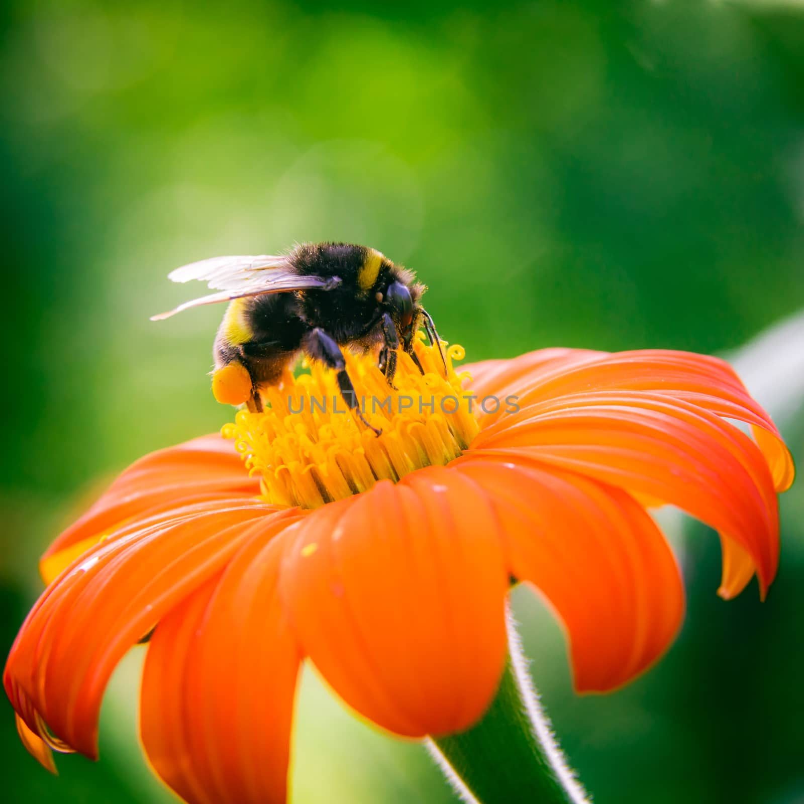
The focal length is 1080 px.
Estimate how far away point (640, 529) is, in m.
0.051
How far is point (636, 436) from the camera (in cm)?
5.5
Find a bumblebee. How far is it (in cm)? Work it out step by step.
Position in the image: (305, 315)
Endpoints: (154, 320), (426, 310)
Apparent size = √((426 − 154)² + (320 − 310)²) = 272 px
Physical size ≈ 1.8 cm
Depth = focal length × physical size / apparent size = 1080 × 1.8 / 272 = 7.1 cm
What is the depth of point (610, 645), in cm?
4.7
